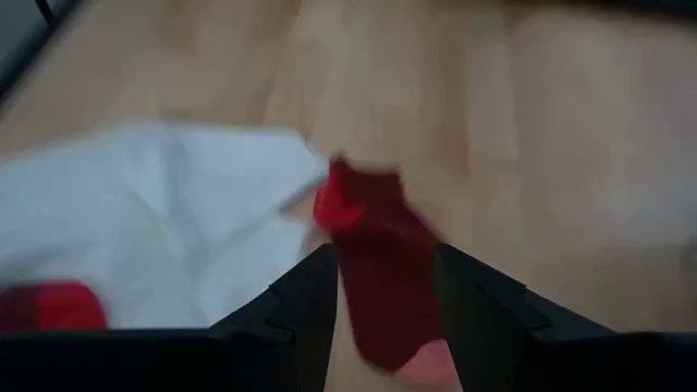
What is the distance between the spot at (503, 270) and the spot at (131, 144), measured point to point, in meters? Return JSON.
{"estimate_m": 0.262}
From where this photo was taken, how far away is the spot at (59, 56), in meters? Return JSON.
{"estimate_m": 0.309}
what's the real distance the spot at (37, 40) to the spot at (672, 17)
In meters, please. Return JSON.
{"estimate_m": 0.654}
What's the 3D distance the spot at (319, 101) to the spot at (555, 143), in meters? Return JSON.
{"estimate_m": 0.207}
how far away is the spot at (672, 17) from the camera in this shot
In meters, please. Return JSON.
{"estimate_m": 0.398}
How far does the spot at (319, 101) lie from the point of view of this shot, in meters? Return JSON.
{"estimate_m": 0.305}
